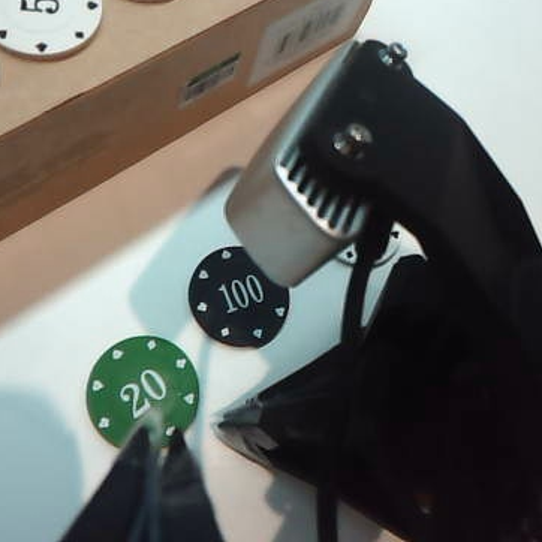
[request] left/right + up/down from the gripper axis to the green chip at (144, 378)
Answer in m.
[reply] left by 0.02m, then down by 0.09m
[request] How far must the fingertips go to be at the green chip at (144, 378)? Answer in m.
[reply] approximately 0.15m
